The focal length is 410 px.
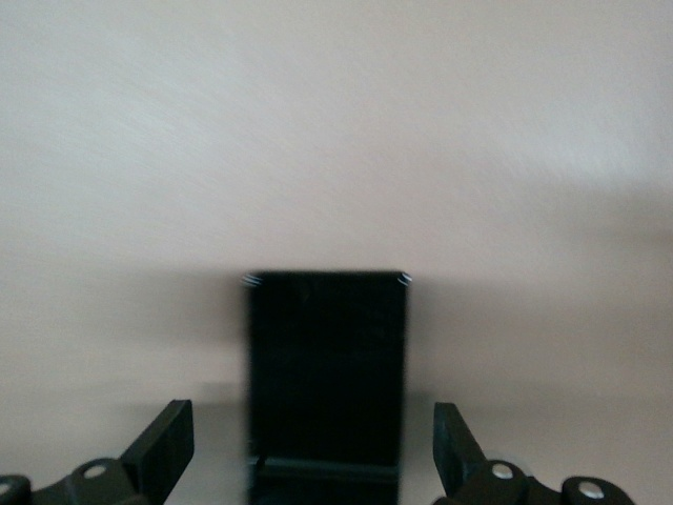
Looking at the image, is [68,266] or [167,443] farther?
[68,266]

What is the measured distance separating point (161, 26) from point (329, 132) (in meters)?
0.075

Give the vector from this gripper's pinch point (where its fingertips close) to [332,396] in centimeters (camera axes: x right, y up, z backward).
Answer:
(0.7, 0.1, -1.4)

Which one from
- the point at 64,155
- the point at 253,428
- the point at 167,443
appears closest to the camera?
the point at 167,443

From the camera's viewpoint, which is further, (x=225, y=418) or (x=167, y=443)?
(x=225, y=418)

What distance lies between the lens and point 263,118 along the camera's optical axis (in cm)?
16.5

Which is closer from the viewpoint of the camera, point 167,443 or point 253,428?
point 167,443

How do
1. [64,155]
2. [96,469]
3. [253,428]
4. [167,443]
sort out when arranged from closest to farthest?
[96,469] → [167,443] → [64,155] → [253,428]

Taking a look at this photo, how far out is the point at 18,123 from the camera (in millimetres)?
150

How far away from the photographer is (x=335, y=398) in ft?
0.585

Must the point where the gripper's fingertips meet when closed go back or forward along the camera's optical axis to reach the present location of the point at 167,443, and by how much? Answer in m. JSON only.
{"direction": "back", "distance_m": 0.034}

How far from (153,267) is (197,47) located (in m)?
0.089

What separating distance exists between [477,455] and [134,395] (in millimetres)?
139

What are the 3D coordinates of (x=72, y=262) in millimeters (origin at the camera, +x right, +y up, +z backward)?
(-107, -2, -162)

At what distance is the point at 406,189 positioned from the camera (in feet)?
0.594

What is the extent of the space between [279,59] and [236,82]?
0.020 m

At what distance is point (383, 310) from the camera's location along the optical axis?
0.580 ft

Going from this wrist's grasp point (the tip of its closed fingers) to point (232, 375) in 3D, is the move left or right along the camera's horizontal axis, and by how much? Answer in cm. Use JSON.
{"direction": "left", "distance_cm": 3.6}

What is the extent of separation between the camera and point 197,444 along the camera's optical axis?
0.586ft

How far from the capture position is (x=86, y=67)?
15.1 cm

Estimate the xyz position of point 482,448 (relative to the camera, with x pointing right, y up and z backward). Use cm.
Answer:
(7.4, -9.9, -21.0)

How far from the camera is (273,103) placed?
0.165 m

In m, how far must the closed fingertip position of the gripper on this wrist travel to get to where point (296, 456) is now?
0.031

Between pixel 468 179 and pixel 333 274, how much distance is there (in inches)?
2.96

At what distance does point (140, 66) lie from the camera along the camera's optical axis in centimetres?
15.4

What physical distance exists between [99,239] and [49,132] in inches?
1.70

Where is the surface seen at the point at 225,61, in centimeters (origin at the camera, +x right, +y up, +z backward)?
(-4.5, 7.7, -16.0)
